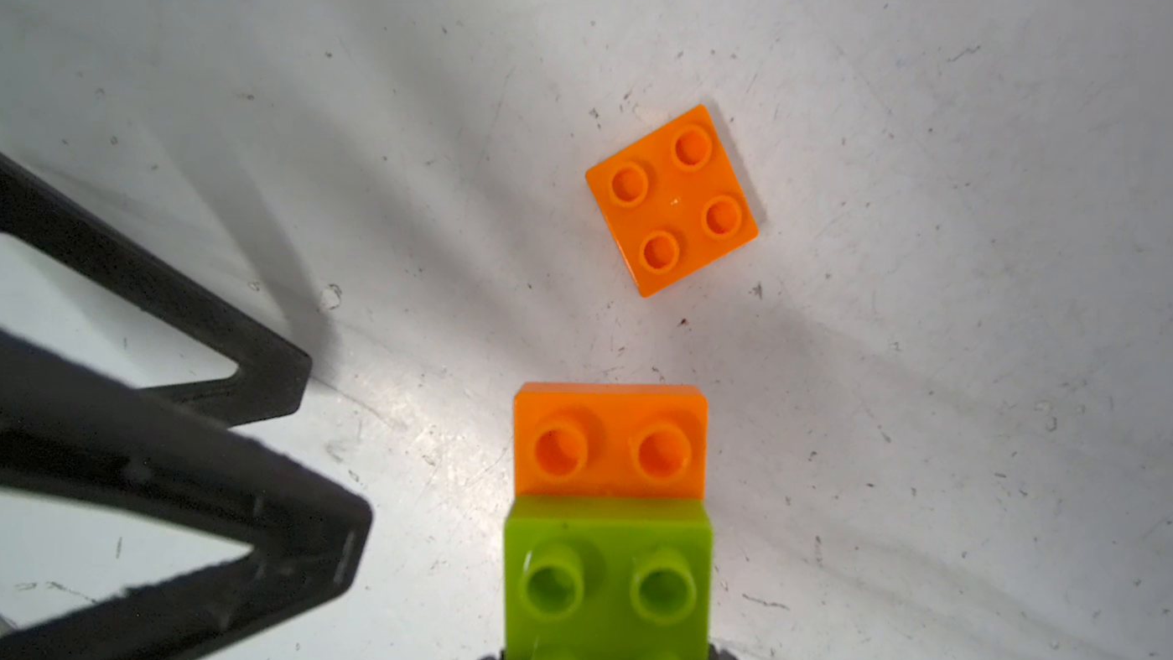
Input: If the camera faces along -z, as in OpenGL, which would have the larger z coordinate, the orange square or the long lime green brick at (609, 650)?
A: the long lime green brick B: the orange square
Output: A: the long lime green brick
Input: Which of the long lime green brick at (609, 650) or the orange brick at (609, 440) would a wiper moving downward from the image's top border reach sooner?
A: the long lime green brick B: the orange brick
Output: B: the orange brick
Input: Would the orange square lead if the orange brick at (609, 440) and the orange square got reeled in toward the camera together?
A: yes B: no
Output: B: no
